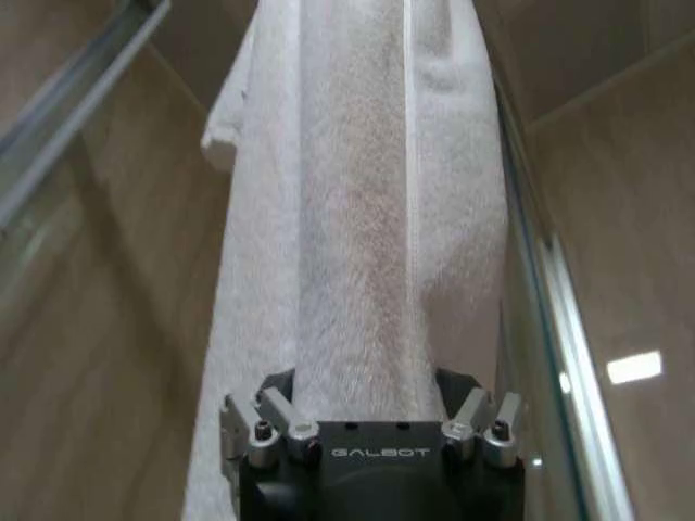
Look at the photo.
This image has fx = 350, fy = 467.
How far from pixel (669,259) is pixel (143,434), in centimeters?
Around 114.5 centimetres, point to point.
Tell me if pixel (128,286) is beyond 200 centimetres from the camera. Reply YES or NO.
NO
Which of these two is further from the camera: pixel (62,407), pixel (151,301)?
The farther one is pixel (151,301).
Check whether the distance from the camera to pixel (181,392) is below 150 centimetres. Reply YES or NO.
YES
